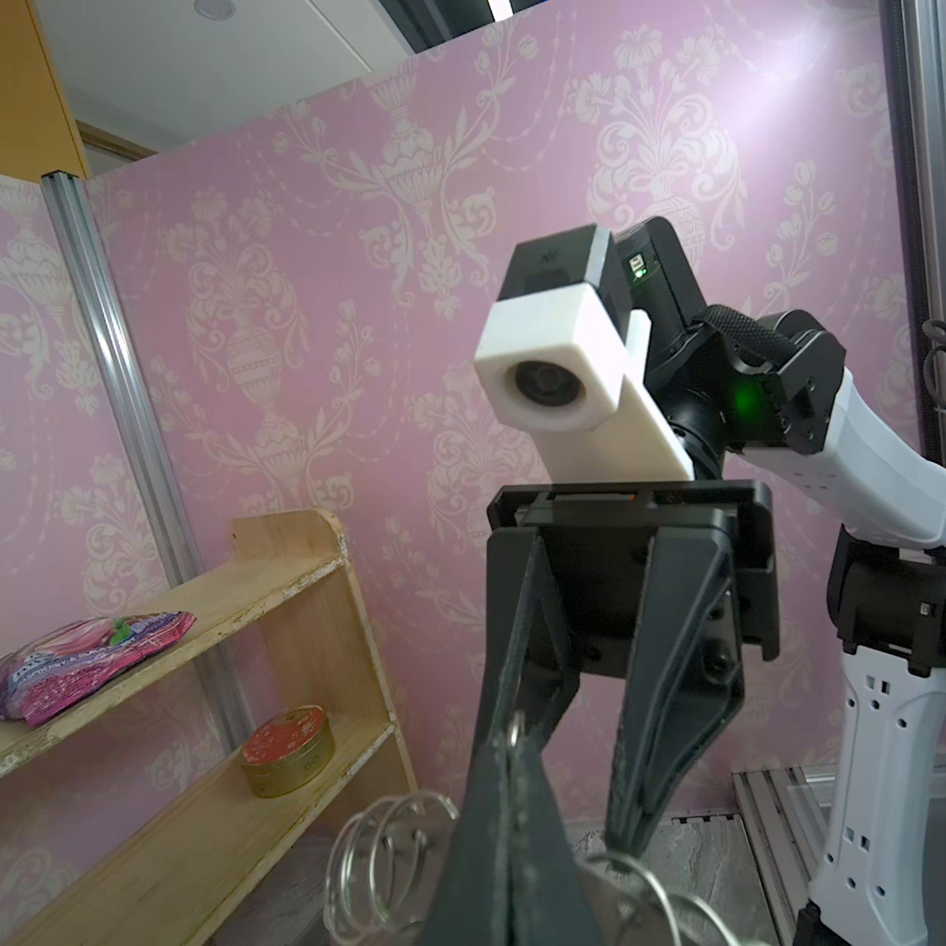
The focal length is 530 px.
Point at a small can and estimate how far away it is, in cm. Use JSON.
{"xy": [288, 750], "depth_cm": 59.6}
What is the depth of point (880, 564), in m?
0.387
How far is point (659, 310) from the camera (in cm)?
23.0
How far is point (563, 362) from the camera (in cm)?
13.2
